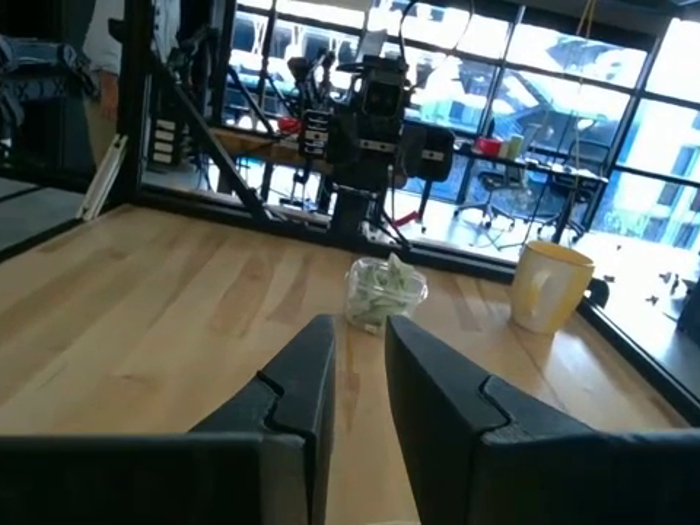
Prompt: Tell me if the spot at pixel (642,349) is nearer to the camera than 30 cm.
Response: No.

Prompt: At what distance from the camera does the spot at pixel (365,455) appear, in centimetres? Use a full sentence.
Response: In camera coordinates, the spot at pixel (365,455) has a depth of 34.2 cm.

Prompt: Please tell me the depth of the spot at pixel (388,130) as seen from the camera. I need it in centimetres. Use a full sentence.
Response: The spot at pixel (388,130) is at a depth of 58.9 cm.

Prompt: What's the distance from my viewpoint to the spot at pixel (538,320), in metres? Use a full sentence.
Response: The camera sees the spot at pixel (538,320) at a depth of 0.608 m.

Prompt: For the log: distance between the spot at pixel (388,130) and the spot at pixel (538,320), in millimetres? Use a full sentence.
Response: The distance separating the spot at pixel (388,130) and the spot at pixel (538,320) is roughly 302 mm.

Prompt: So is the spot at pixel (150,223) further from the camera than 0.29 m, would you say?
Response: Yes.

